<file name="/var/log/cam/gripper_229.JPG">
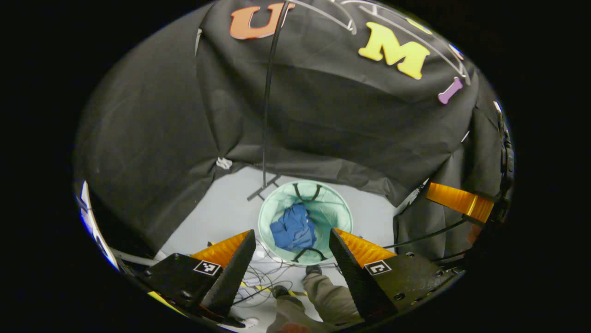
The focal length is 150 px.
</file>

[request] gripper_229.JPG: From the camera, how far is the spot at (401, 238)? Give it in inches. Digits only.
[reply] 29.0
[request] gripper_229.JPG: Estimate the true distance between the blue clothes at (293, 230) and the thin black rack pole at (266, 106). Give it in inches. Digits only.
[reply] 24.7
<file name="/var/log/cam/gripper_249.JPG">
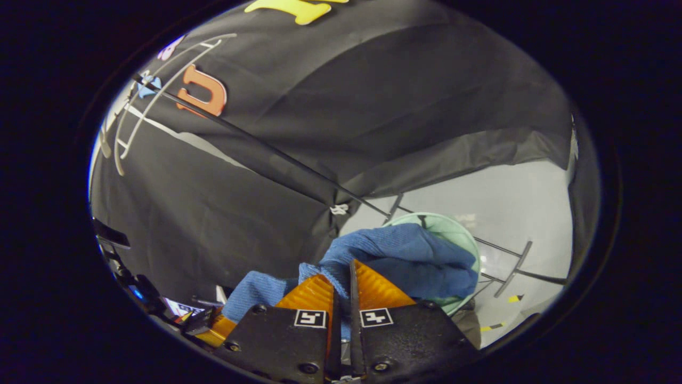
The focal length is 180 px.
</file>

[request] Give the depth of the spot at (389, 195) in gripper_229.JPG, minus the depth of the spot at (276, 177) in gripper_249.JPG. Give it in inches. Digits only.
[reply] 5.9
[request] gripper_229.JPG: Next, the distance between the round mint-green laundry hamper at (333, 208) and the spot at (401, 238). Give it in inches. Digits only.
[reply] 28.4
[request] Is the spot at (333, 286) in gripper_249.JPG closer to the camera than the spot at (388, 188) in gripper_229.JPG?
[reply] yes
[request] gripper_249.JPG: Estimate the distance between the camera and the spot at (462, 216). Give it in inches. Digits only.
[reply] 27.0
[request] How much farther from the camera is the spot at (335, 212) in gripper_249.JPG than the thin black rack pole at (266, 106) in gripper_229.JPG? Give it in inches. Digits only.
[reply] 22.7
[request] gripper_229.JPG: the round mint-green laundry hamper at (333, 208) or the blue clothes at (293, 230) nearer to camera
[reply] round mint-green laundry hamper
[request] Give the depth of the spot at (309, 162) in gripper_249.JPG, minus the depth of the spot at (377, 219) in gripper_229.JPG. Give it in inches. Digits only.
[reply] -5.6
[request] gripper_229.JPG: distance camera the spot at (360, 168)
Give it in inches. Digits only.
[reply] 38.0
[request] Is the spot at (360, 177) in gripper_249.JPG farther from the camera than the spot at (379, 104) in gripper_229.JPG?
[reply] yes
